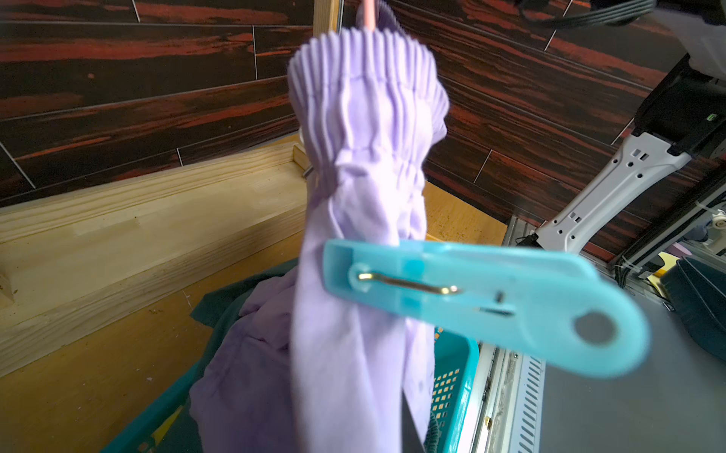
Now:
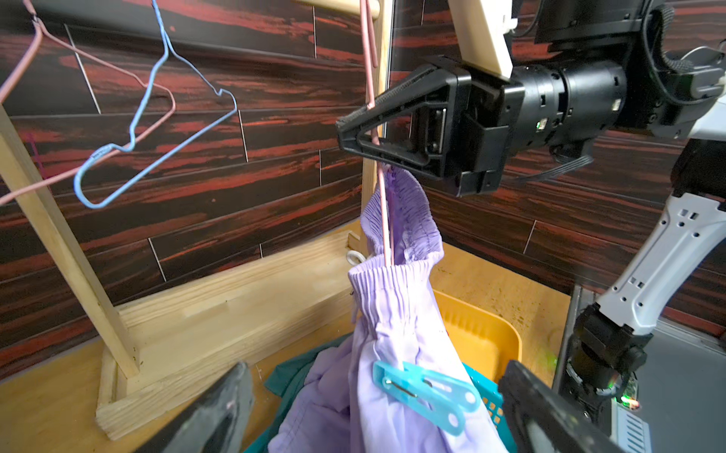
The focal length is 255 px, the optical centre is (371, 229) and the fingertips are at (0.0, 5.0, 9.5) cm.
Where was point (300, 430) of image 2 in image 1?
[234, 368]
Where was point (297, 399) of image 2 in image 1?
[230, 332]
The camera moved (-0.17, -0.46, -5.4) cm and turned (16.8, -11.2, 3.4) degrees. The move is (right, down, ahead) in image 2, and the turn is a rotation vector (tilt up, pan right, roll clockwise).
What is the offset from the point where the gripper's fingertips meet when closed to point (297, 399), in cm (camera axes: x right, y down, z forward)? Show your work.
In image 1: (230, 332)
Lens distortion: small, but non-square pixels can throw off triangulation
Estimated depth ≈ 25.9 cm
Right of the camera ≈ -7.6 cm
Down from the camera ≈ 16.3 cm
From the fingertips = (right, down, depth) − fingertips = (-7.6, 16.3, 25.9) − (0.0, 5.0, 9.5) = (-7.6, 11.3, 16.4) cm
Between the fingers? no
